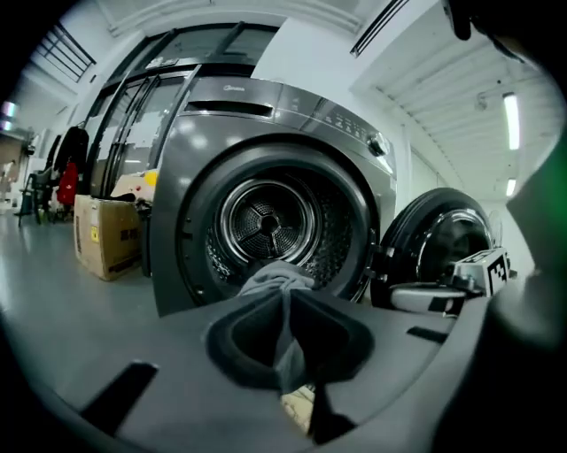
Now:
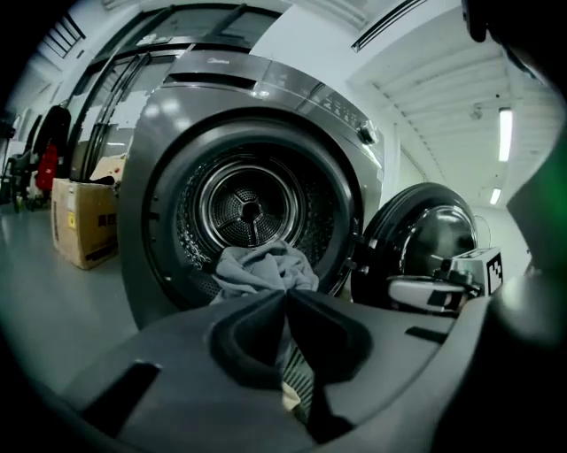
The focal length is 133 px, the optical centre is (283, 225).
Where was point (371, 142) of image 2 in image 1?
[382, 153]
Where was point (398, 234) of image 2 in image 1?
[414, 240]
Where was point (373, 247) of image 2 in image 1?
[390, 255]
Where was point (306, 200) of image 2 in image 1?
[322, 211]
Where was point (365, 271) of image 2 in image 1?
[384, 279]
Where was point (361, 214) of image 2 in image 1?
[378, 224]
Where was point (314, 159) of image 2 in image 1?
[330, 177]
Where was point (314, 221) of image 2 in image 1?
[331, 231]
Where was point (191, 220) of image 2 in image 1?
[213, 235]
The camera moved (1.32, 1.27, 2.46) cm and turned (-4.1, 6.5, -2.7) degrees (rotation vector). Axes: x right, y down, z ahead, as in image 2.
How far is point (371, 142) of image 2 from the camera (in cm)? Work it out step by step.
In image 1: (382, 153)
Lens distortion: too large to triangulate
Depth: about 27.3 cm
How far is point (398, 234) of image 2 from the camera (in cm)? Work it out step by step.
In image 1: (414, 240)
Lens distortion: too large to triangulate
Depth: about 24.8 cm
